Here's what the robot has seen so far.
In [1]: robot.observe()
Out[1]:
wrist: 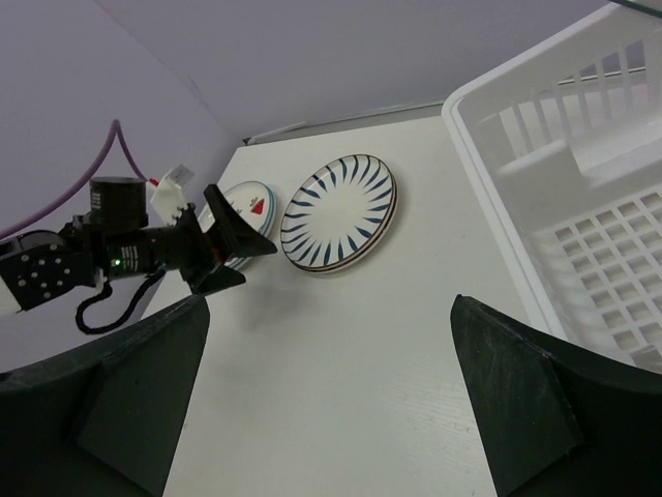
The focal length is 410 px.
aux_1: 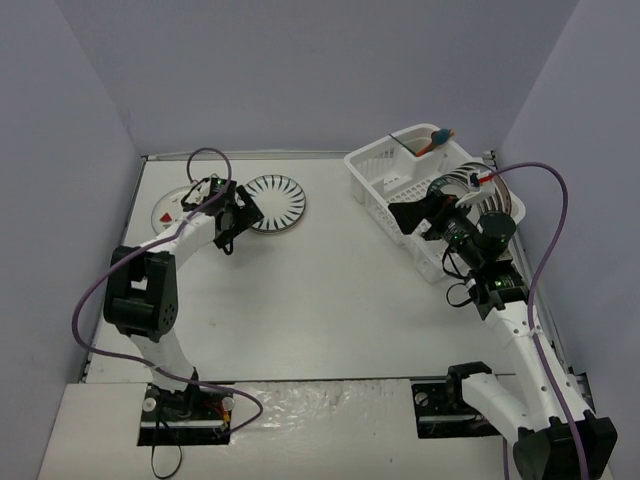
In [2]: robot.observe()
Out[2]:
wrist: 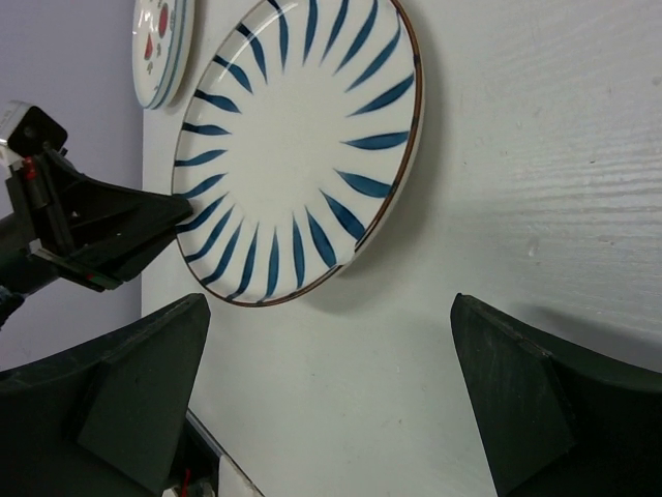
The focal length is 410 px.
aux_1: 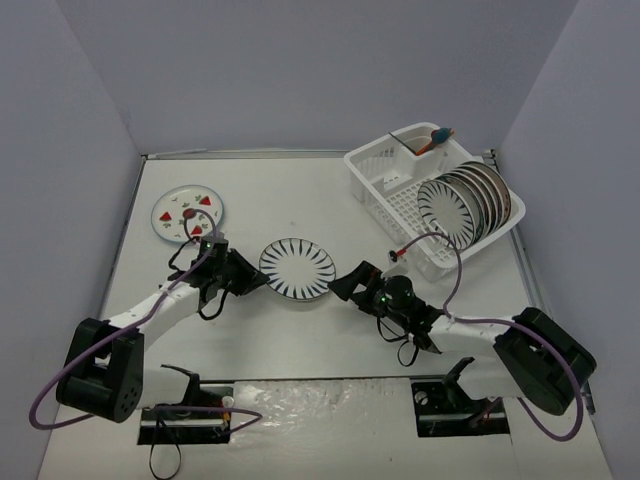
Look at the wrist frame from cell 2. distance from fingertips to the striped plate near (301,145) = 13.7 cm
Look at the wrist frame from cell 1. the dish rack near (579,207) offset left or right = Right: 25.1 cm
